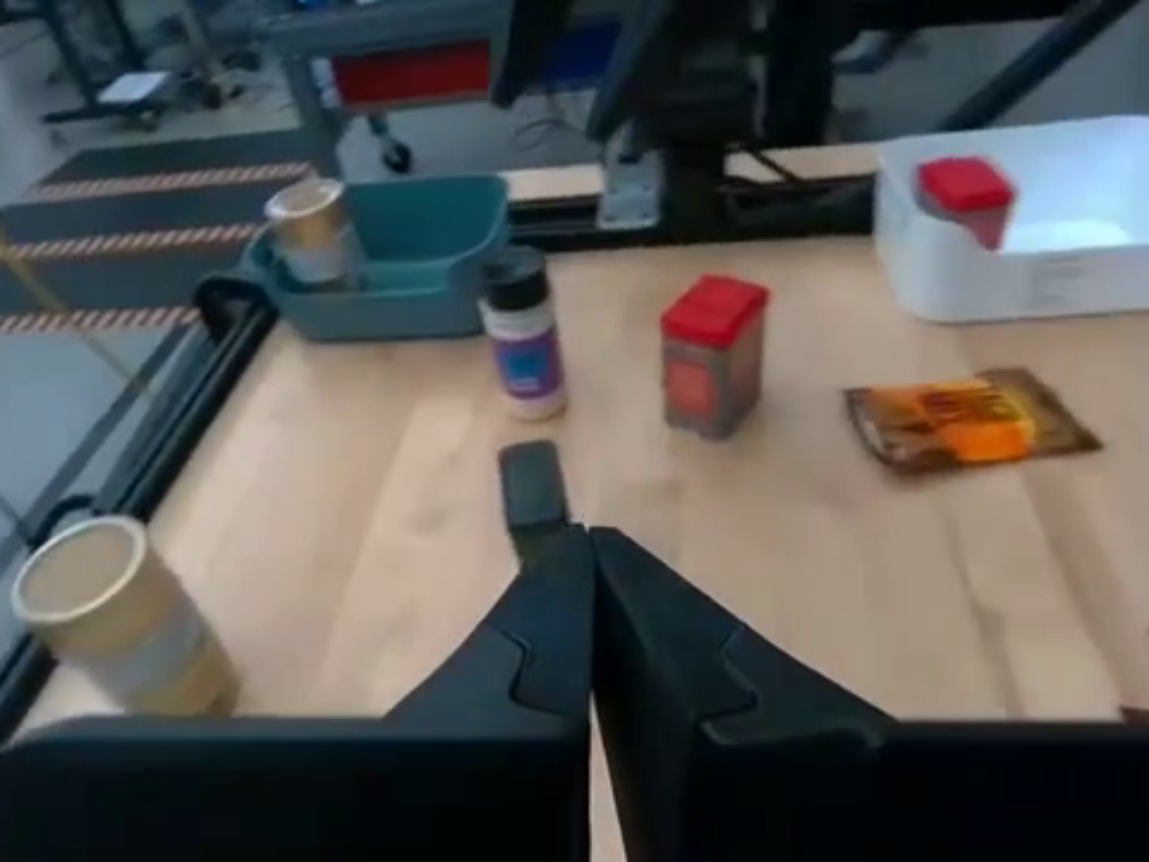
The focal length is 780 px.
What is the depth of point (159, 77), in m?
3.905
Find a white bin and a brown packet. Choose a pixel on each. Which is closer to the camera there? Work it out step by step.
White bin: at (1121, 168), depth: about 56.2 cm
Brown packet: at (977, 420), depth: about 45.0 cm
Compare the depths: 45.0 < 56.2
Answer: brown packet
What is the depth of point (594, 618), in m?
0.082
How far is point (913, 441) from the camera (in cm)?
44.4
